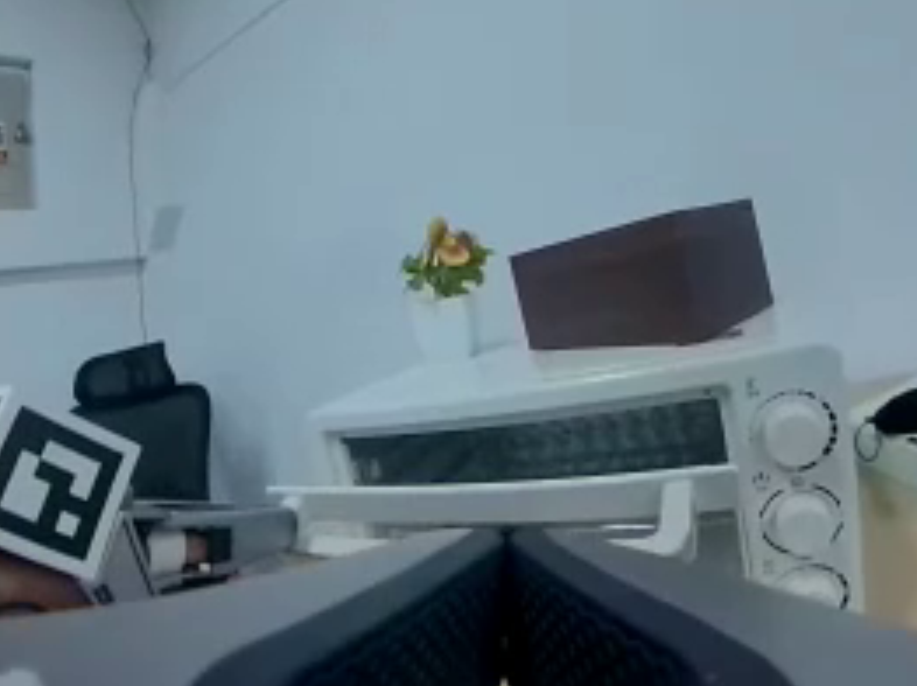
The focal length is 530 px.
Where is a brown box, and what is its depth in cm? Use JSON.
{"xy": [673, 278], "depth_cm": 37.6}
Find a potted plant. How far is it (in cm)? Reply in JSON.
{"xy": [449, 267], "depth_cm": 56.2}
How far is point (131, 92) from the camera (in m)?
1.720
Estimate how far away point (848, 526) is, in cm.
29.6
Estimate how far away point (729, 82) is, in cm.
101.6
